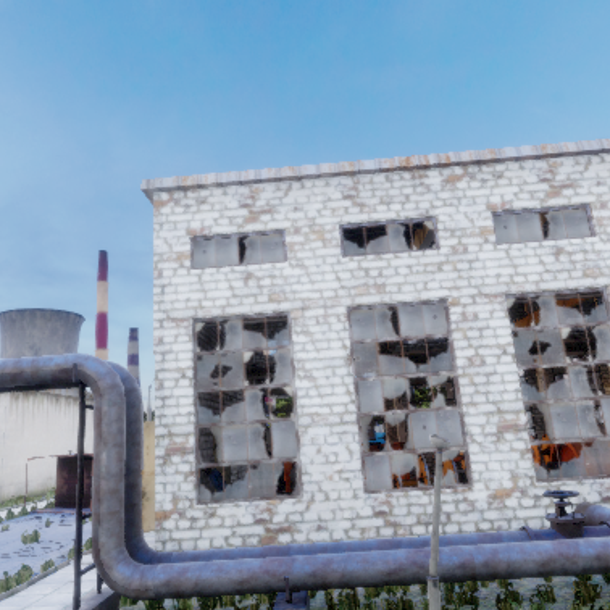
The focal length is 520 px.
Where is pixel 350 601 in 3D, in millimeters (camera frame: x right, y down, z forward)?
(859, 5591, 9737)

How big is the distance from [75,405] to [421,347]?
3165 centimetres

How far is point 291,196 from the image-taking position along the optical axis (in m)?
15.7

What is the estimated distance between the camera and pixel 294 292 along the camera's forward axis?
15030mm

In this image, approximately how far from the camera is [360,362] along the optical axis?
31799 millimetres

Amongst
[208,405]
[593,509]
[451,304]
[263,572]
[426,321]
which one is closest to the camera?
[263,572]

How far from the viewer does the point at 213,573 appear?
9.24 meters

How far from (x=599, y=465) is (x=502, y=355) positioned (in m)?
5.60

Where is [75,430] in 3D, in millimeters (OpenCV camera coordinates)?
(-20567, 11163, 45566)

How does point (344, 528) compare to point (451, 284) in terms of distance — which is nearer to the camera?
point (344, 528)

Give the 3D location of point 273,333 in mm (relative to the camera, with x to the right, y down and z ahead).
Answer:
(-2071, 1829, 33388)

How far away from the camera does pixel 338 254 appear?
15.3 m

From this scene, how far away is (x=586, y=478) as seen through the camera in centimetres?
1374

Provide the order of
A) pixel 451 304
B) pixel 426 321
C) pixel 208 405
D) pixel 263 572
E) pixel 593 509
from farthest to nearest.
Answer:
1. pixel 426 321
2. pixel 208 405
3. pixel 451 304
4. pixel 593 509
5. pixel 263 572

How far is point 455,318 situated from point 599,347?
21712 millimetres

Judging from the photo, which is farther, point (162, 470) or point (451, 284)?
point (451, 284)

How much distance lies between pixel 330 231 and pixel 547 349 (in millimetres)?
21936

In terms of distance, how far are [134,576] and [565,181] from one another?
1521cm

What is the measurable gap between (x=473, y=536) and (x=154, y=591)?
244 inches

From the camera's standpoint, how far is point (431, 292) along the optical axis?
14.9 metres

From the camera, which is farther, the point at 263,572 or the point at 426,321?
the point at 426,321

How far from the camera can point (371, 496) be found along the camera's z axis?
44.8 feet

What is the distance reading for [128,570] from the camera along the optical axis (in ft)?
30.6
